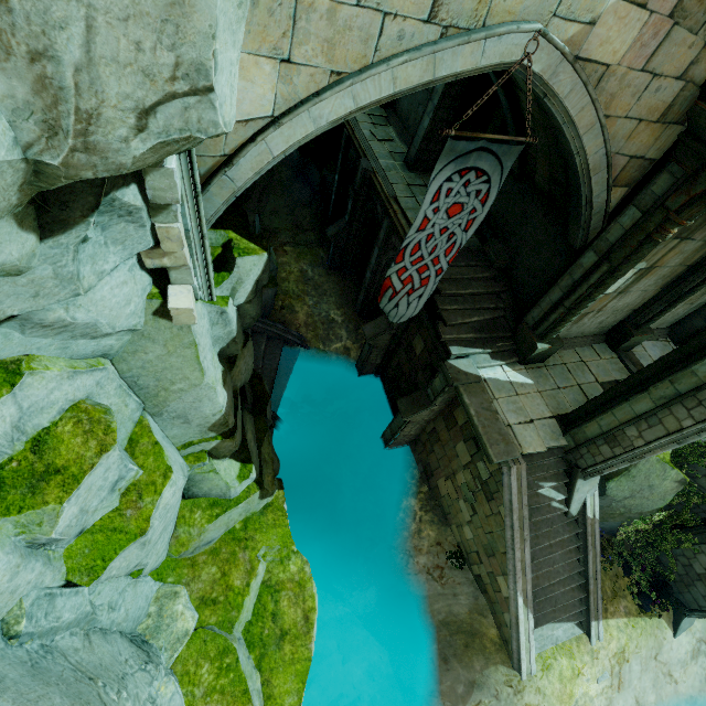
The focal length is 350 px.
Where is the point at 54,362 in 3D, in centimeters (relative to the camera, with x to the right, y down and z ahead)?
(-400, 13, 473)

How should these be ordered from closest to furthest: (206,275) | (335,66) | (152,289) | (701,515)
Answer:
(335,66) < (152,289) < (206,275) < (701,515)

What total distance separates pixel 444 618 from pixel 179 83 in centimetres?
1368

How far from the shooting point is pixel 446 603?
431 inches

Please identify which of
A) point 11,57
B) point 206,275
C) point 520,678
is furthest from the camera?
point 520,678

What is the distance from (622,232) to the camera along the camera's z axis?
789 cm

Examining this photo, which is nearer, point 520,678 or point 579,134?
point 579,134

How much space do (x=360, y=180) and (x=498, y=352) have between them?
876 centimetres

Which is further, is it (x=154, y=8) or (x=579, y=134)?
(x=579, y=134)

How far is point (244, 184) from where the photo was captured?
18.3 ft

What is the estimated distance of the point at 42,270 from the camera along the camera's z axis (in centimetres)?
377

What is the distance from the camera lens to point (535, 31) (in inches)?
187

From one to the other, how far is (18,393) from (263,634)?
290 inches

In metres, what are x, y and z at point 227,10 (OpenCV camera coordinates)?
(-0.83, -2.26, 2.33)

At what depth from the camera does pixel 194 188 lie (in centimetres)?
498

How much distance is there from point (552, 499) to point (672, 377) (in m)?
4.43

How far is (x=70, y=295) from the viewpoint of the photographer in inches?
165

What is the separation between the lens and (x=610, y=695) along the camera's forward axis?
1041cm

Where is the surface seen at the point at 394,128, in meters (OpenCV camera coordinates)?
(1.92, -10.39, 16.34)

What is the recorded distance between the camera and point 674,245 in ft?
28.9

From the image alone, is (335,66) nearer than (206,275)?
Yes

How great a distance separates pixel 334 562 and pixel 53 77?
42.9ft

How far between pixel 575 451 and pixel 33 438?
1151cm
